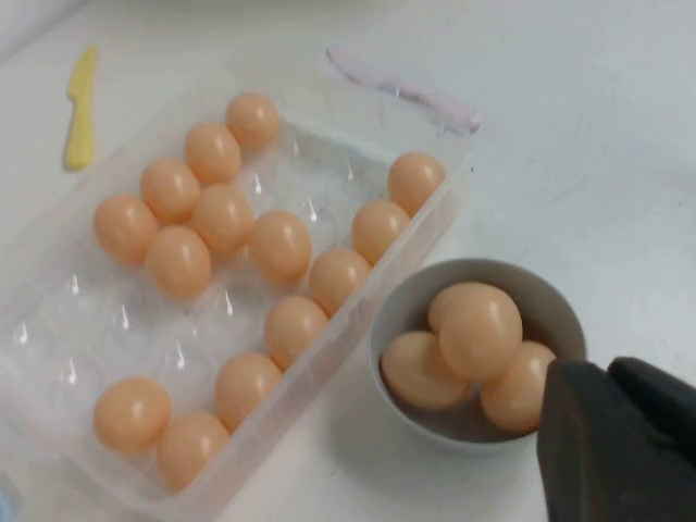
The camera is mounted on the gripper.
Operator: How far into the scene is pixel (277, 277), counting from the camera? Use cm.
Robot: About 45.0 centimetres
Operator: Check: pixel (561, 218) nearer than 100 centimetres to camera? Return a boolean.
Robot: True
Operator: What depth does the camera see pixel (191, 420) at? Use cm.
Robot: About 38.3 centimetres
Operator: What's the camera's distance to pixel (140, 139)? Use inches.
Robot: About 21.5 inches
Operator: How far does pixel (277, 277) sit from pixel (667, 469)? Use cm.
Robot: About 38.4 centimetres
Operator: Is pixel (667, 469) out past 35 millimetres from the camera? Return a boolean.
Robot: True
